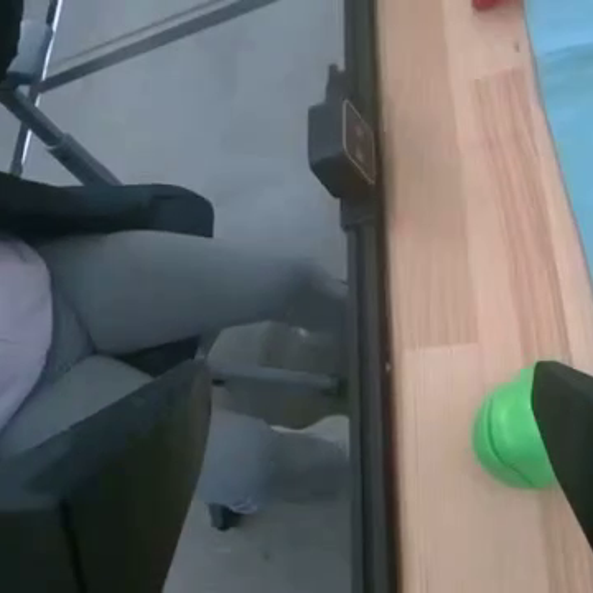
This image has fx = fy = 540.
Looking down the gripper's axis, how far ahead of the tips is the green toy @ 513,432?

For the fingertips to be even with the green toy @ 513,432, the arm must advance 10.2 centimetres.

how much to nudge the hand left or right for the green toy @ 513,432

The left-right offset of the green toy @ 513,432 with respect to the end effector is 6.8 centimetres to the right.

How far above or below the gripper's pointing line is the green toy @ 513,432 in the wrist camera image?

The gripper's vertical error to the green toy @ 513,432, expressed in its own frame, is 8.3 centimetres down.

